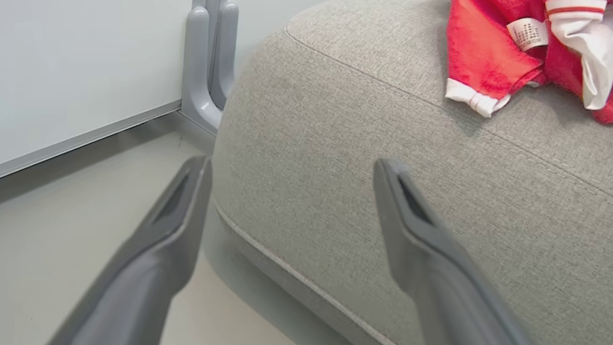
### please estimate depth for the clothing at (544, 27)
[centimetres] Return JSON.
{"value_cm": 30.2}

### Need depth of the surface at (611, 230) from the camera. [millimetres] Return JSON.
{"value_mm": 267}

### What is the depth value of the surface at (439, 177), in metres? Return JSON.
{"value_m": 0.299}

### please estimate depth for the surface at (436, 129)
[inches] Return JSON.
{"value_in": 11.9}

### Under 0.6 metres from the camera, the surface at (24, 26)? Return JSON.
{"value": true}

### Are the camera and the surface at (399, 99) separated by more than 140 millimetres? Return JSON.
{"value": true}

